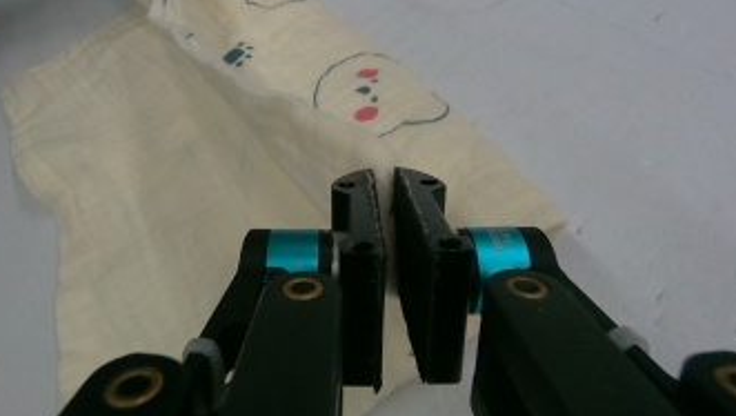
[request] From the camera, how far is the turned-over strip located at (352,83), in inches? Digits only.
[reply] 8.1
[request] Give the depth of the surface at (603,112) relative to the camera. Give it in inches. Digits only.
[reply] 7.0
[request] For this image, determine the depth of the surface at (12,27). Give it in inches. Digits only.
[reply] 13.1
